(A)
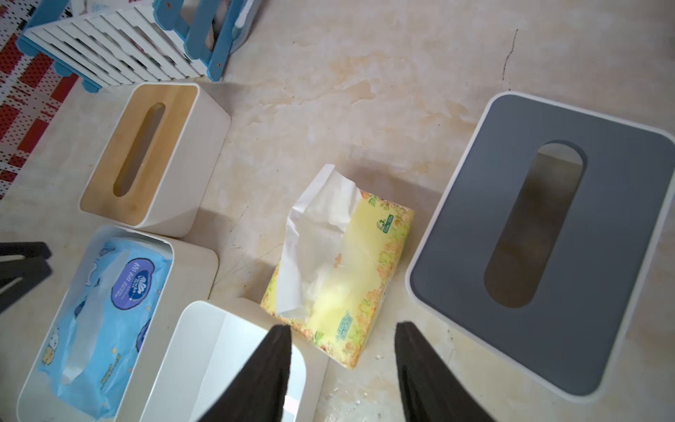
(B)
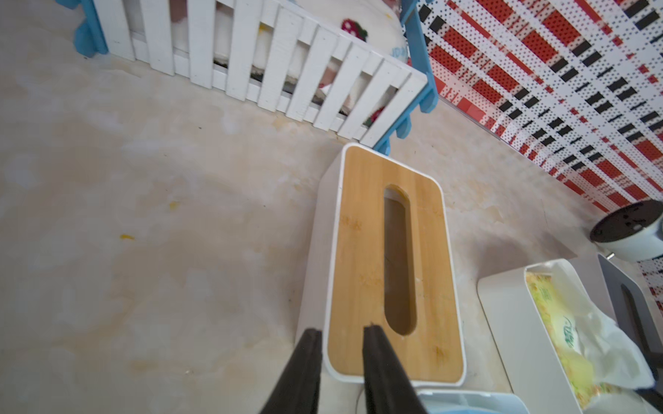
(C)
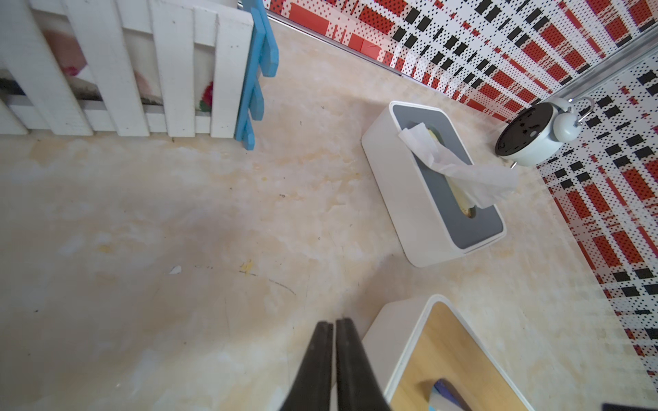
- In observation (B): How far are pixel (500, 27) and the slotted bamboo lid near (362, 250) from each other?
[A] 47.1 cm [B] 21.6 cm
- [A]
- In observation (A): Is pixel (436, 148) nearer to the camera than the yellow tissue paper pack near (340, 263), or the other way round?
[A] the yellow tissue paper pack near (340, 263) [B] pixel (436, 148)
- [A]
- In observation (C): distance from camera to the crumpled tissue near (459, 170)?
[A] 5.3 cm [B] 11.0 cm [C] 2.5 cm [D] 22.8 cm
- [D]
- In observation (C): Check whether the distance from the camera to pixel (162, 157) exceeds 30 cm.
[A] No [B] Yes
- [A]
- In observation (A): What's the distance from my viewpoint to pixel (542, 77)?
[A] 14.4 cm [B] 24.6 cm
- [B]
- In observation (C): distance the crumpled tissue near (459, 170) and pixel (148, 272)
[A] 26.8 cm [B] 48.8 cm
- [A]
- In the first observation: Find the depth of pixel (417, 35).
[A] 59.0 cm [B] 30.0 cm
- [B]
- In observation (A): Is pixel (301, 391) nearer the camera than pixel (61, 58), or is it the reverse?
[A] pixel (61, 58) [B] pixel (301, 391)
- [B]
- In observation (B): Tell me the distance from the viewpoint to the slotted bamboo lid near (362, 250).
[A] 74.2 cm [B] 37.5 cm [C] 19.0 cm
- [C]
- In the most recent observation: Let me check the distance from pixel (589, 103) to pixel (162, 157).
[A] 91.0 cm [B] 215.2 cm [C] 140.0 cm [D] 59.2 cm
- [A]
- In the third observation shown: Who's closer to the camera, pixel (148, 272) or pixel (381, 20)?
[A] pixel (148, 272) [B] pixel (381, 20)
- [A]
